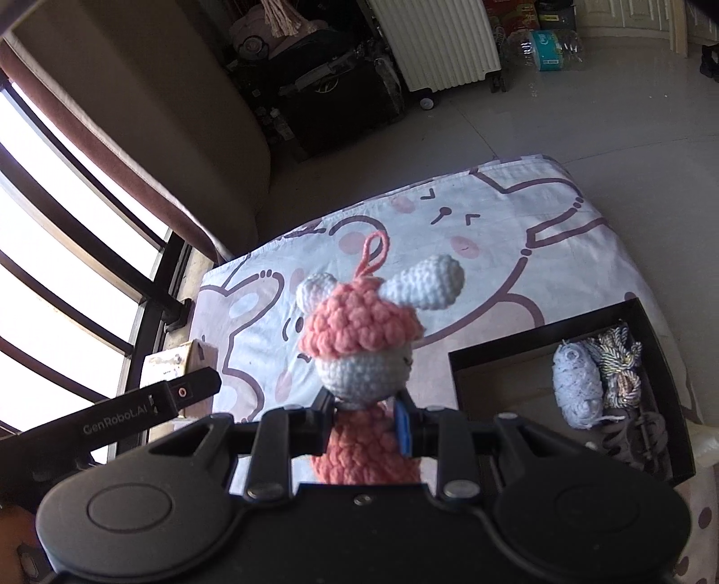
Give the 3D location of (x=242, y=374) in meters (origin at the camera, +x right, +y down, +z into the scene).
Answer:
(-0.186, 0.094, 0.475)

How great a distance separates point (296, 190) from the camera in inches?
39.87

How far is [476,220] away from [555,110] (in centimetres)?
72.2

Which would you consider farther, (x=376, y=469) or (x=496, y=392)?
(x=496, y=392)

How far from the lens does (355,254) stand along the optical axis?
0.500m

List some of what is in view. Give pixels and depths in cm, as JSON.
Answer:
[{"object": "pink crochet doll", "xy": [364, 342], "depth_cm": 10.9}, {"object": "black box", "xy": [499, 355], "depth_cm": 30.0}]

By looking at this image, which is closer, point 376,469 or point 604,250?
point 376,469

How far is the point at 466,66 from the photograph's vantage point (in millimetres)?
854

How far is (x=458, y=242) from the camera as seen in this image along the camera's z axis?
0.435 m

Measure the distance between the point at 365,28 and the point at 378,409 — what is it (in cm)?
153.8

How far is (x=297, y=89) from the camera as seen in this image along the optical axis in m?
0.908

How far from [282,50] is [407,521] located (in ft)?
3.921

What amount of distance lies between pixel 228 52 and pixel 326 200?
2.637 feet

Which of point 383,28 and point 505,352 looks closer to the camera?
point 505,352

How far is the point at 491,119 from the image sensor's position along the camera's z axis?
2.759 feet

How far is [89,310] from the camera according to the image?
510mm

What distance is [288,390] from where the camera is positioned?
424 millimetres

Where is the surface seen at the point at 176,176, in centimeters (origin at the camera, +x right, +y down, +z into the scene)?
(-38.2, -27.4, 55.6)
